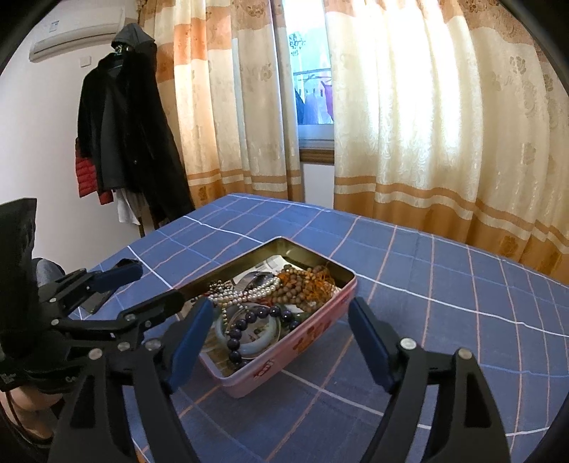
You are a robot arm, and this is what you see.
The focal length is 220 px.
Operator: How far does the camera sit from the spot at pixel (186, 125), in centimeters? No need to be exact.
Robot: 99 centimeters
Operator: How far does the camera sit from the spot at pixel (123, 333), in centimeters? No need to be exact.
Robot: 10 centimeters
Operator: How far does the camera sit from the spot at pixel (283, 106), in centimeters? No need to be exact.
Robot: 75 centimeters
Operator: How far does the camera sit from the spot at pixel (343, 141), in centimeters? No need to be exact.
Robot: 69 centimeters
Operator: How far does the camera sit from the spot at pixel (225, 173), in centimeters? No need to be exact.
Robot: 107 centimeters
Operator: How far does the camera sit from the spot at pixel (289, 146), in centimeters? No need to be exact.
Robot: 85 centimeters
